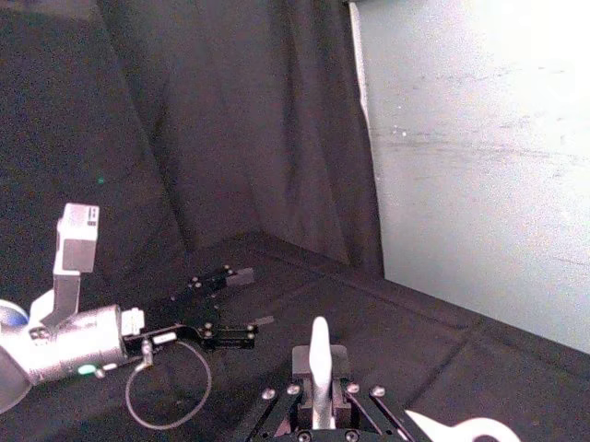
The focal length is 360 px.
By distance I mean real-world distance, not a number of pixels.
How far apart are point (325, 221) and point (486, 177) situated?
15.47 inches

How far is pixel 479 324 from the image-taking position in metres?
0.46

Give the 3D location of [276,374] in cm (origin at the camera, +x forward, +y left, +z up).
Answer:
(45.1, 2.3, -19.1)

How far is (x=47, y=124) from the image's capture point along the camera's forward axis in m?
0.64

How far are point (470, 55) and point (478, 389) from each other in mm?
570

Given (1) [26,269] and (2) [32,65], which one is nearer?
(2) [32,65]

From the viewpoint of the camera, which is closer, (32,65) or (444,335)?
(444,335)

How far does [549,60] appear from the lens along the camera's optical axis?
0.57 m

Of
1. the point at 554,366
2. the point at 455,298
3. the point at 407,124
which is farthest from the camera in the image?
the point at 455,298

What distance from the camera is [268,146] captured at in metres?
0.86

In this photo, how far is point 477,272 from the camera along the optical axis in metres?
0.80

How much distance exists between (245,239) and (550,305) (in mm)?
650

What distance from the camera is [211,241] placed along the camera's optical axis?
885 mm

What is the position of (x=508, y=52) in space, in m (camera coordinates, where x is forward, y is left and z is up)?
(0.610, -0.363, 0.288)

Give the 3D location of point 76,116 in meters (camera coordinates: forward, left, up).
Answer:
(0.659, 0.398, 0.193)

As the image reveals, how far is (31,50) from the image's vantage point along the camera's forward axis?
23.82 inches

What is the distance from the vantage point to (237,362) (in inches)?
18.96

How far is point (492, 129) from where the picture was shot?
67.2cm

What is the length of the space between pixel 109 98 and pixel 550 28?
0.76 m

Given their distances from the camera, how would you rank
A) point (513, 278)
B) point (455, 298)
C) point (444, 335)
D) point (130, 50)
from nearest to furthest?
point (444, 335), point (130, 50), point (513, 278), point (455, 298)

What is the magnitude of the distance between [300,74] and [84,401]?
2.400 ft

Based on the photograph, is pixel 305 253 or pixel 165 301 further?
pixel 305 253

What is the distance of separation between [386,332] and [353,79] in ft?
1.95
